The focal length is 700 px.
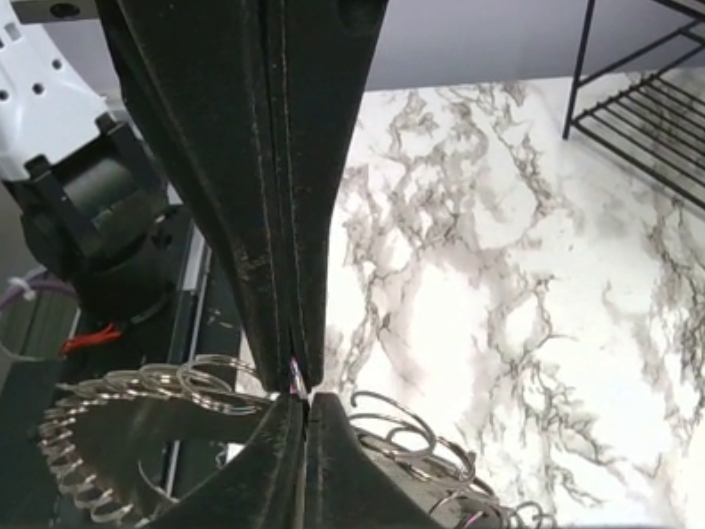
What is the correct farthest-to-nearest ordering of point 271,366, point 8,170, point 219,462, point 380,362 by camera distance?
1. point 380,362
2. point 219,462
3. point 8,170
4. point 271,366

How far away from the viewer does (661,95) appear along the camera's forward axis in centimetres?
63.1

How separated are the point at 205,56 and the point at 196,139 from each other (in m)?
0.013

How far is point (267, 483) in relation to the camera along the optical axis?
0.303ft

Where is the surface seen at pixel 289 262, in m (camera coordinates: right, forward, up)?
(-0.012, 0.128, 0.000)

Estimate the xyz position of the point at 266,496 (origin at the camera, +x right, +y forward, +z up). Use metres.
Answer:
(-0.011, 0.087, -0.030)

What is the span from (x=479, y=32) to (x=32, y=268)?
1.468ft

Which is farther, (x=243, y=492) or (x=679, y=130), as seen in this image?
(x=679, y=130)

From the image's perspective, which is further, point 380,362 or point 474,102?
point 474,102

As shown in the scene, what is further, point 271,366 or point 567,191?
point 567,191

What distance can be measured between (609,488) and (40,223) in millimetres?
359

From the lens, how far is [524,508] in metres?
0.386

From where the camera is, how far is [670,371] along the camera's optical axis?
44.0 cm

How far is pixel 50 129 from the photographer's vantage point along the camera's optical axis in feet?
1.269

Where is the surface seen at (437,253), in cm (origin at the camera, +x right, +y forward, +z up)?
(6.3, 52.7, 0.7)

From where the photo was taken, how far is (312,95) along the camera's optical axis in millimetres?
112

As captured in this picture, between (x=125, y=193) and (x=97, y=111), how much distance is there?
1.91 inches

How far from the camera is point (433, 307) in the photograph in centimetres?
49.2

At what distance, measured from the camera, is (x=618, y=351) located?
45.4 centimetres

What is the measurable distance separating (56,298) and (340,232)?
0.736 feet

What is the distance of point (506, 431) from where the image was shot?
1.379 feet

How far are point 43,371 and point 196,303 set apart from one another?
0.116 m

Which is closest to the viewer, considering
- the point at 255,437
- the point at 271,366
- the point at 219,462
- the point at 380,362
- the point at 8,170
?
the point at 255,437
